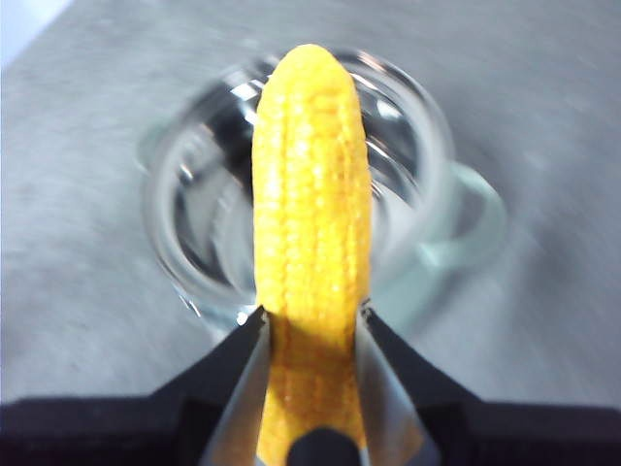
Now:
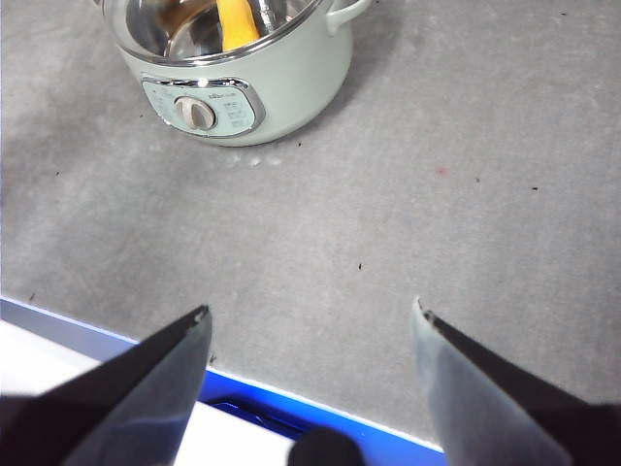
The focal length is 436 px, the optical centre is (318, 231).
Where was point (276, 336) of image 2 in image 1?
out of view
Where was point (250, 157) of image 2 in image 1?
hidden
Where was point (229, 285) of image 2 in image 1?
out of view
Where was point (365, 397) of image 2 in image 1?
out of view
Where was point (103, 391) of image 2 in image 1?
on the gripper
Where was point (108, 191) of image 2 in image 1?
[132, 367]
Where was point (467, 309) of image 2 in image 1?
out of view
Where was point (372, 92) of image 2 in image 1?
[472, 299]
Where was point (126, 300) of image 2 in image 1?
out of view
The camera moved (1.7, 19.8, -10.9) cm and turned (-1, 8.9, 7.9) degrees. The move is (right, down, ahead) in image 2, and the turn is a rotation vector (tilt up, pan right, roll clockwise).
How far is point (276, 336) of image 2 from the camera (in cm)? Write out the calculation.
In image 1: out of view, so can't triangulate
Estimated depth ≈ 40.1 cm
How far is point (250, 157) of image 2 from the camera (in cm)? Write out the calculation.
In image 1: hidden, so can't triangulate
Estimated depth ≈ 49.4 cm
